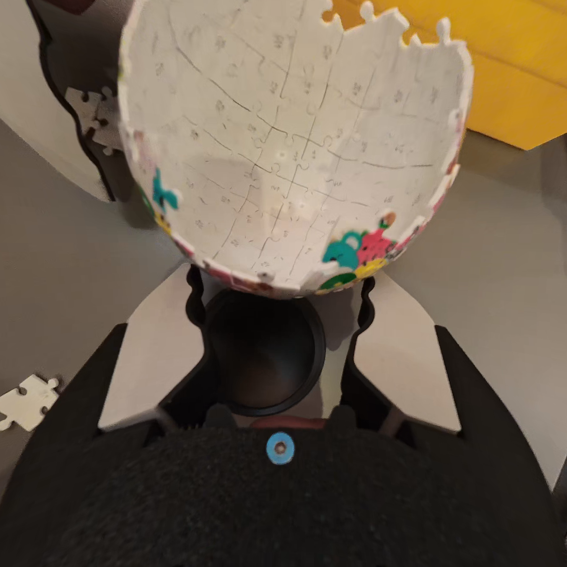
Between pixel (210,213) and the black round stand at (264,353), how much farther out is the latter (cm)? Number only.
4.1

How do pixel (112,558) and the open shell at (291,153) compare, which is closer to the camera?
pixel (112,558)

Camera-wise, pixel (501,338) or the worktop at (76,276), which is closer?
worktop at (76,276)

From where this photo was taken, how far away is pixel (153,65) (cm)? Number only.
8.1

